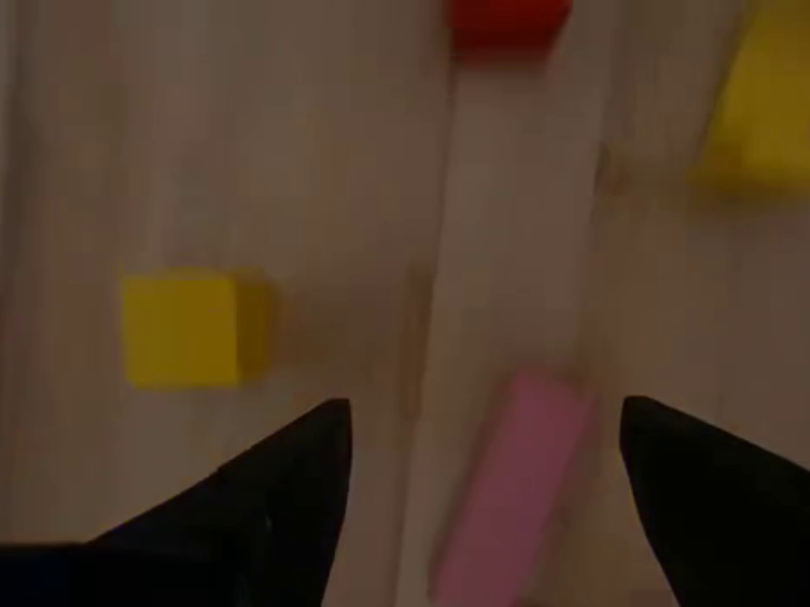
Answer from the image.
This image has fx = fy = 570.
[request] To pick up the yellow cube, how wide is it across?
A: 0.022 m B: 0.156 m C: 0.043 m D: 0.082 m
[reply] C: 0.043 m
[request] Depth to the pink bar located at 505,483, please.
A: 0.385 m B: 0.259 m C: 0.175 m
[reply] C: 0.175 m
[request] Estimate the true distance between the yellow bar located at 775,97 and the yellow cube located at 188,328.
A: 0.022 m B: 0.179 m C: 0.089 m D: 0.044 m
[reply] B: 0.179 m
